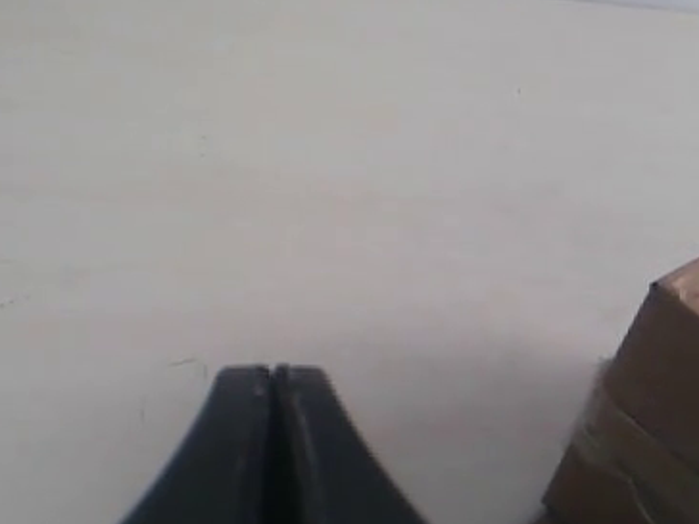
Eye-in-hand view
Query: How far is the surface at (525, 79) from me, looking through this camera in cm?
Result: 60.8 centimetres
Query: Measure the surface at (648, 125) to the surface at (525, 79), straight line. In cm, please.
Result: 7.9 centimetres
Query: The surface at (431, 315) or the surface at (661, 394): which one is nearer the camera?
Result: the surface at (661, 394)
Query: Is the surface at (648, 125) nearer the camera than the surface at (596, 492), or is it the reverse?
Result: the surface at (596, 492)
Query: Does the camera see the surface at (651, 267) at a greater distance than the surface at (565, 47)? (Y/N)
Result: N
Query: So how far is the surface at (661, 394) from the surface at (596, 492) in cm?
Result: 4.8 centimetres
